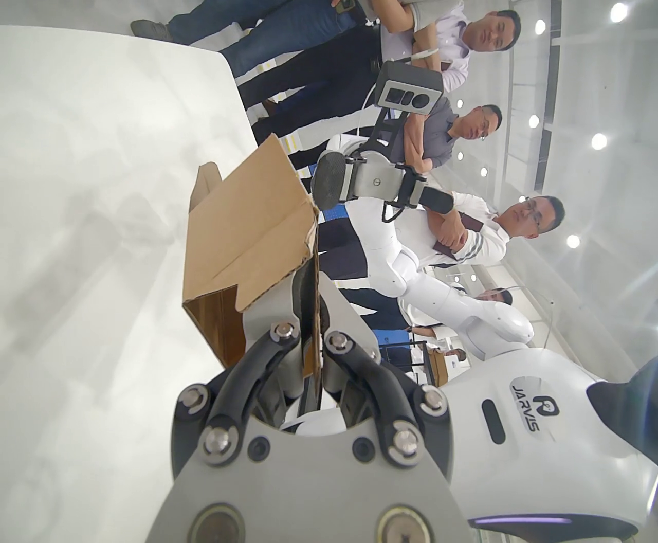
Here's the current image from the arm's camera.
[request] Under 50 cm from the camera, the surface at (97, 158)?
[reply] yes
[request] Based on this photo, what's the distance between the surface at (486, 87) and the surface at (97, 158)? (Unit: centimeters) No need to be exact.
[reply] 575 cm
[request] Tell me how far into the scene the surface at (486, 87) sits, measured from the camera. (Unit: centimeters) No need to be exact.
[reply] 393 cm
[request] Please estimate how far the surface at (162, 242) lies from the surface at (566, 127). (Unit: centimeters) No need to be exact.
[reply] 457 cm
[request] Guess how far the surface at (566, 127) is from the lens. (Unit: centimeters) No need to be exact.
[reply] 280 cm
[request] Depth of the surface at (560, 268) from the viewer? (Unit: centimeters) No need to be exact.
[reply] 337 cm
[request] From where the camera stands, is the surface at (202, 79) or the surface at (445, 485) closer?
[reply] the surface at (445, 485)
